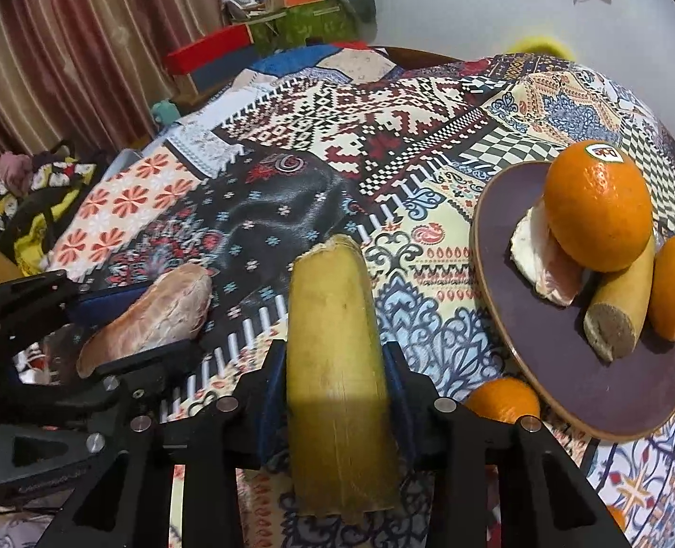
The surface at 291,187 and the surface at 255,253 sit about 5 centimetres from each other.
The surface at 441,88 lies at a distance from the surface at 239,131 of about 21 centimetres.
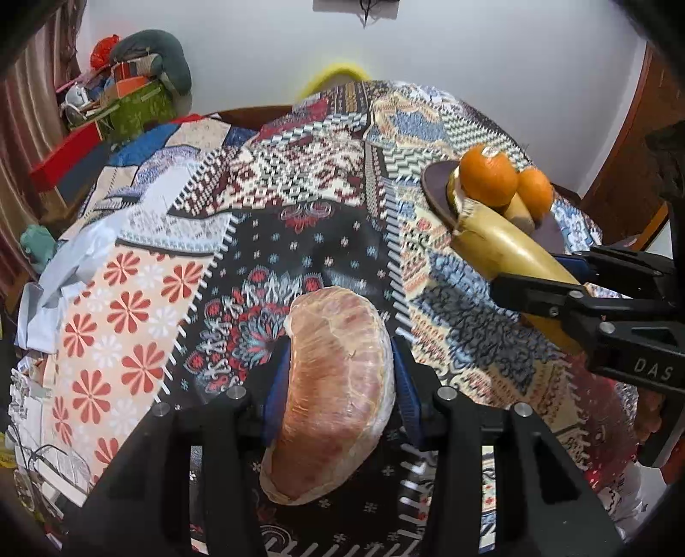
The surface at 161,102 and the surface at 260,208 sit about 144 centimetres from each other.
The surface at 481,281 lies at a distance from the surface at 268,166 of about 23 centimetres.
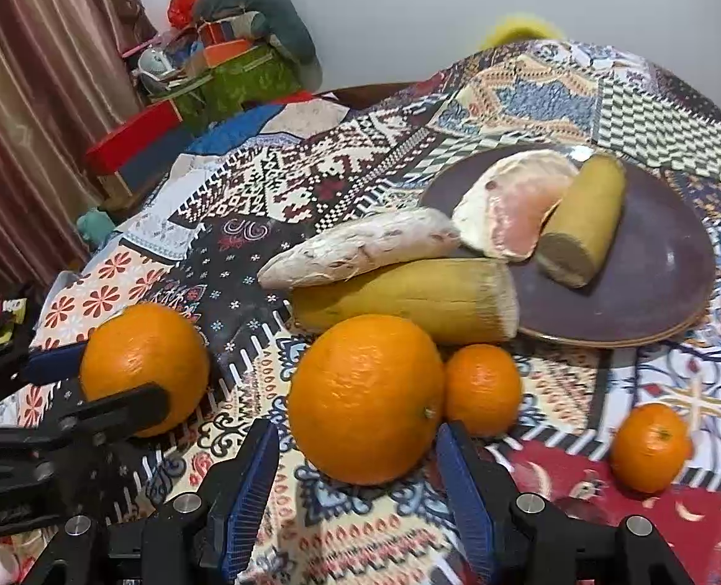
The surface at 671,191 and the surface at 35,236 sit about 187 centimetres from each other.
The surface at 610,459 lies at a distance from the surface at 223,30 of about 177 centimetres.
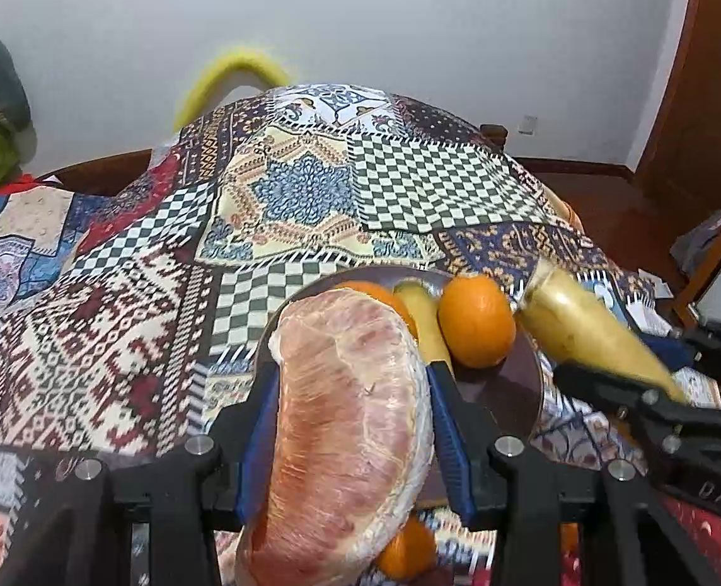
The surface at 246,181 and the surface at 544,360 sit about 35 centimetres from each other.
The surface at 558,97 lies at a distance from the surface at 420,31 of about 77 centimetres.
